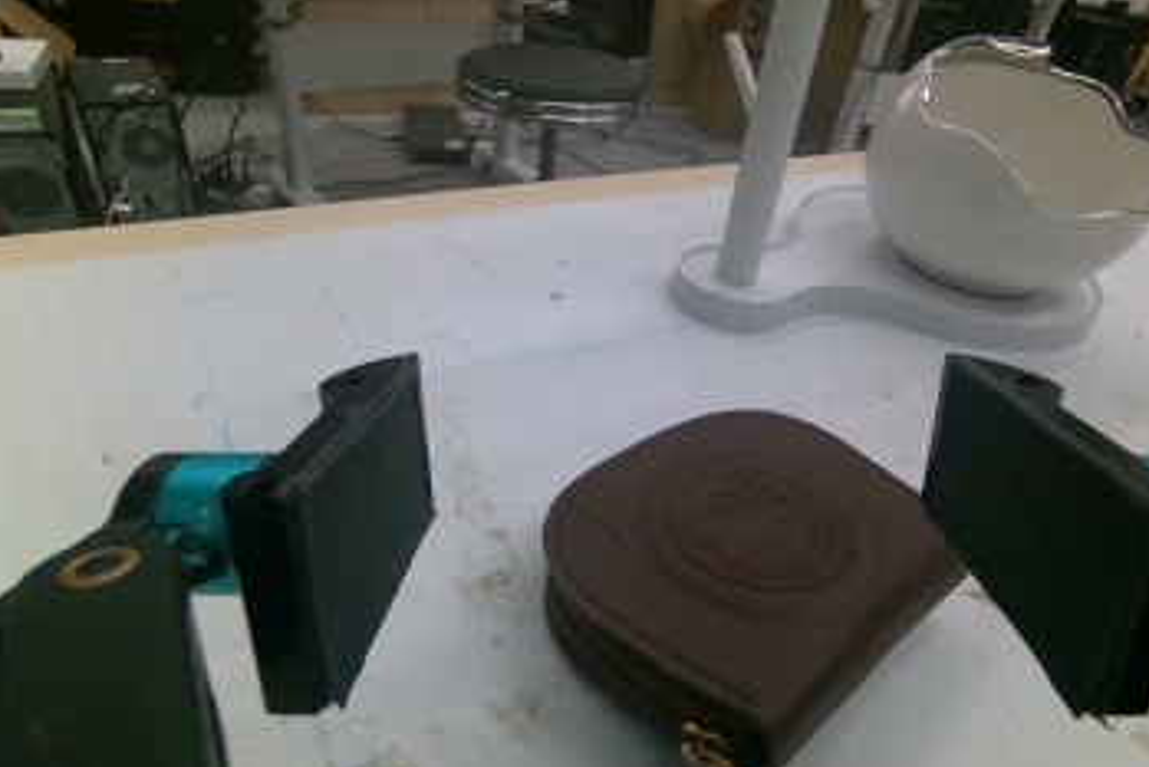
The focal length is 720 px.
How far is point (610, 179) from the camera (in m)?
0.474
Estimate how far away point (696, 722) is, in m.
0.146
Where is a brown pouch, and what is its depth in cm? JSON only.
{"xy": [752, 564], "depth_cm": 17.5}
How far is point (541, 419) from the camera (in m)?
0.258
